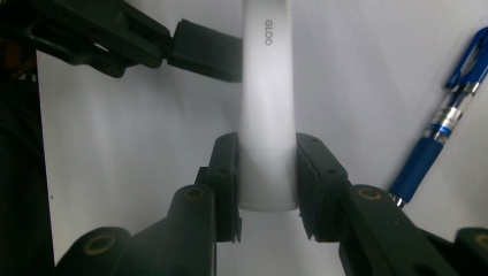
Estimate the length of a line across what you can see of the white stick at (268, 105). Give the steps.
True size ~ 1.7 cm
Edge pixels: (242, 105), (292, 105)
Apparent size = 292 - 242 = 50 px
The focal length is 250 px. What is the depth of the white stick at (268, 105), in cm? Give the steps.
Distance = focal length * true size / apparent size = 250 * 1.7 / 50 = 8.5 cm
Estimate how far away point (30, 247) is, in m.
0.22
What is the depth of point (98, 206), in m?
0.16
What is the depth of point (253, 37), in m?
0.09
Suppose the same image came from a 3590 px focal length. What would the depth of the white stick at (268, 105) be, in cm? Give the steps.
Distance = focal length * true size / apparent size = 3590 * 1.7 / 50 = 122.1 cm
